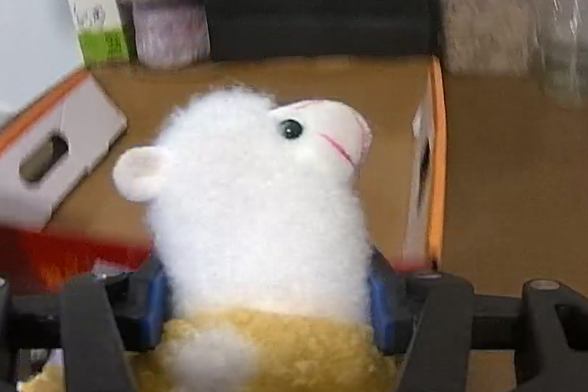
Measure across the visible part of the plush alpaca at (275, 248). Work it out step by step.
Physical span ≈ 4.5 cm
Opposite edges: (161, 260), (368, 239)
Apparent span = √((368 − 161)² + (260 − 239)²) = 208 px
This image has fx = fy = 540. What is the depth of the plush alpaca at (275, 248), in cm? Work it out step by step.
Distance from the camera = focal length × physical span / apparent span = 540 × 4.5 / 208 = 11.7 cm
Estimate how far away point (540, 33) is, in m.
0.490
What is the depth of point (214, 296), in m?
0.101
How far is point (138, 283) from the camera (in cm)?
10.4
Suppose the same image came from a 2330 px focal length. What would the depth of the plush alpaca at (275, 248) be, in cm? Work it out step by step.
Distance from the camera = focal length × physical span / apparent span = 2330 × 4.5 / 208 = 50.4 cm
